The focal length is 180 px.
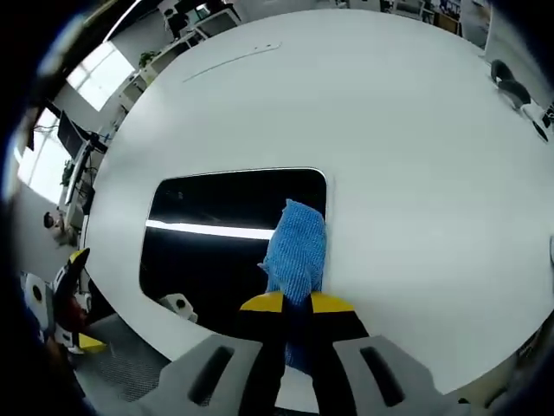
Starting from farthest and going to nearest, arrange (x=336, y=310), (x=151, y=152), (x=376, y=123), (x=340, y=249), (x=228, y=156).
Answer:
(x=151, y=152) → (x=228, y=156) → (x=376, y=123) → (x=340, y=249) → (x=336, y=310)

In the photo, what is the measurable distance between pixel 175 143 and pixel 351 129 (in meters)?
0.259

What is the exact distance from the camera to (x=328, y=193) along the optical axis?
5.84 inches

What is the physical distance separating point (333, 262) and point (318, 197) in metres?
0.053

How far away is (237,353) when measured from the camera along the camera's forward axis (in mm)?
49

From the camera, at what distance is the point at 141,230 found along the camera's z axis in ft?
0.658

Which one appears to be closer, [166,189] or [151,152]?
[166,189]

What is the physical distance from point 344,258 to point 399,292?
2.14 inches

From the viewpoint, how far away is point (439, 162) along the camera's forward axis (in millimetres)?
132

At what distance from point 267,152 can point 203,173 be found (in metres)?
0.076

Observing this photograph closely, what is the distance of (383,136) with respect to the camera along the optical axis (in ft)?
0.509

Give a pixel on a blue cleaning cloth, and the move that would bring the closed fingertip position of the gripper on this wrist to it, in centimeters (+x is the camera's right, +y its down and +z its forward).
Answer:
[296,247], offset (-0.6, -3.3, -1.8)

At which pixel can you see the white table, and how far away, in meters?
(390,130), 0.155 meters

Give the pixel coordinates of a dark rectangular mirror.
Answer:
[217, 251]

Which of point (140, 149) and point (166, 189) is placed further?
point (140, 149)

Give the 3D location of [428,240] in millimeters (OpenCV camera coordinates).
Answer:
(118, 25, 117)

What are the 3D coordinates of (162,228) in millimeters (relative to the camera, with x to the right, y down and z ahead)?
(-151, 22, 182)

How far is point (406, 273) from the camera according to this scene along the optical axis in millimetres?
115

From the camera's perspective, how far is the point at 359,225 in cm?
13.6

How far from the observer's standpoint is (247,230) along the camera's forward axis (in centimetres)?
15.3
